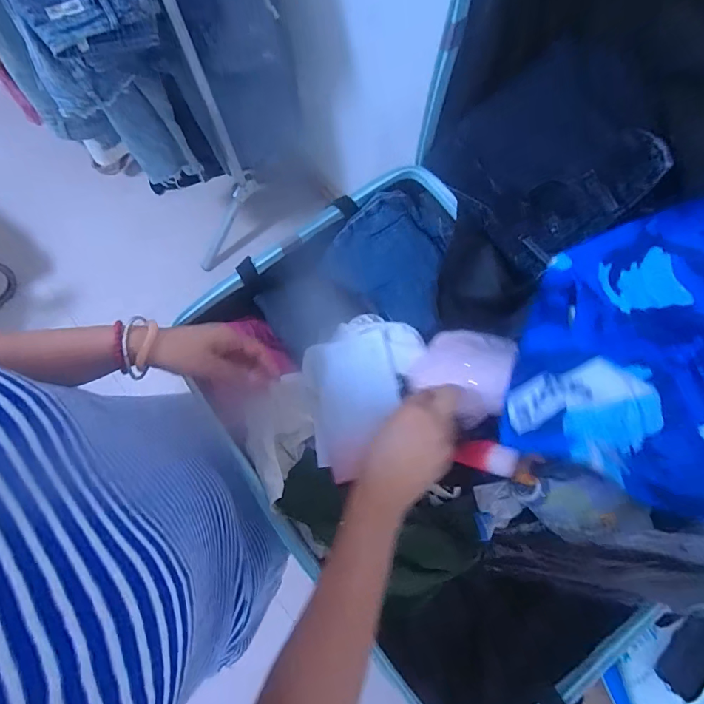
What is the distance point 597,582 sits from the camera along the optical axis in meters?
0.525

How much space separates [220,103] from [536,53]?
2.746 feet

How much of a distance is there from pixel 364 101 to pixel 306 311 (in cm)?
80.9

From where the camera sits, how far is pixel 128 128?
1.020 meters

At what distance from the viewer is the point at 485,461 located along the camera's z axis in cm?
42.5

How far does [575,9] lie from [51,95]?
0.918m

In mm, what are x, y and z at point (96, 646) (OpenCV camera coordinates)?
(-109, 126, 186)

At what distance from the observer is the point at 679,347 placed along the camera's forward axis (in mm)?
439

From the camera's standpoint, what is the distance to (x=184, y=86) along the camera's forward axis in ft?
3.091

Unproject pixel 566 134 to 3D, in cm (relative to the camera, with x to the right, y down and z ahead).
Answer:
(25.8, -26.0, 51.9)

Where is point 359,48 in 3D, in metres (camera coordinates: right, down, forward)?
(0.019, -0.726, 1.036)

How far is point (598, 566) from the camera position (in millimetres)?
524

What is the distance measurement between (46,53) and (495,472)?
0.950 metres

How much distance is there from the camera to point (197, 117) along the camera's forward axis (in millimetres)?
1046

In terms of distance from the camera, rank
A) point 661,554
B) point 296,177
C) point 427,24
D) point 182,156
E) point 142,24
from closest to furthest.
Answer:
point 661,554 < point 142,24 < point 427,24 < point 182,156 < point 296,177

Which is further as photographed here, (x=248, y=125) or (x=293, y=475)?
(x=248, y=125)

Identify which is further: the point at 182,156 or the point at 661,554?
the point at 182,156

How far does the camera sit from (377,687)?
1.344 metres

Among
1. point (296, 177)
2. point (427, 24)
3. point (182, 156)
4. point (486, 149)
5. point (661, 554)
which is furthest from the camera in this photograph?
point (296, 177)

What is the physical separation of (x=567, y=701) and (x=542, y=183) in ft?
1.925

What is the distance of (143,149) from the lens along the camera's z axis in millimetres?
1087

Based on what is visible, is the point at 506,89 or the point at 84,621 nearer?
the point at 84,621

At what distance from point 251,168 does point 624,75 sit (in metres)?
1.076
